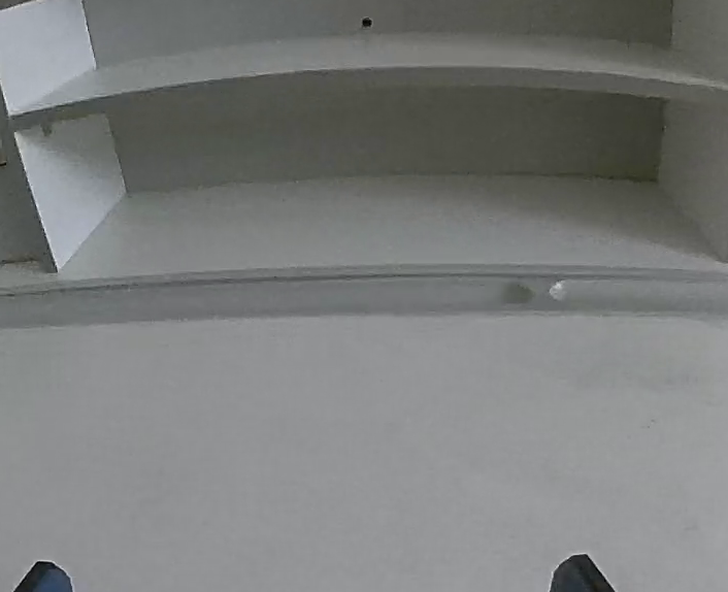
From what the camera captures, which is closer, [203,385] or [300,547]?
[300,547]

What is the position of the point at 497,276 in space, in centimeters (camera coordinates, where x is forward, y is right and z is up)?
(35.6, 7.6, 1.2)

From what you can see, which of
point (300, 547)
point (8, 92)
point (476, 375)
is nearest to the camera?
point (300, 547)

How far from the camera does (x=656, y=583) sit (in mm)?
183

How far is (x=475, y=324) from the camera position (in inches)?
12.51

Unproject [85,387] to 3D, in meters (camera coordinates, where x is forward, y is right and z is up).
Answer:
(0.289, -0.138, -0.043)

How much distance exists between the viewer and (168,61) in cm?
40.7

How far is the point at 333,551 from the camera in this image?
8.05 inches

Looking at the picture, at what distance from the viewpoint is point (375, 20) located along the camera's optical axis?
1.404 ft

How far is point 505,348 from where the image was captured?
30.0 centimetres

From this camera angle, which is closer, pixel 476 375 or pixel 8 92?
pixel 476 375

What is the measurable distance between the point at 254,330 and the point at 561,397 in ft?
0.51

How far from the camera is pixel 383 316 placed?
1.077ft

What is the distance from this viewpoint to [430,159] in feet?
1.60

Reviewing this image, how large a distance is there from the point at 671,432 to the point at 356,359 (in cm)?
14.9

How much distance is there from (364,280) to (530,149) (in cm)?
20.7

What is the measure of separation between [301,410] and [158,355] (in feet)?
0.29

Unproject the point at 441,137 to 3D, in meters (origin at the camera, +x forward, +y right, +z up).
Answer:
(0.477, 0.061, 0.123)

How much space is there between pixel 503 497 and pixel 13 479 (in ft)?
0.68

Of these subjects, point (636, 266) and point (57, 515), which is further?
point (636, 266)

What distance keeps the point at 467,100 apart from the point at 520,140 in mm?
51

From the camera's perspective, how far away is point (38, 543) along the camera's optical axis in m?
0.21

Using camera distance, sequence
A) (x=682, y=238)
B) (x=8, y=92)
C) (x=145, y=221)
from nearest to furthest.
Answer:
(x=8, y=92) < (x=682, y=238) < (x=145, y=221)
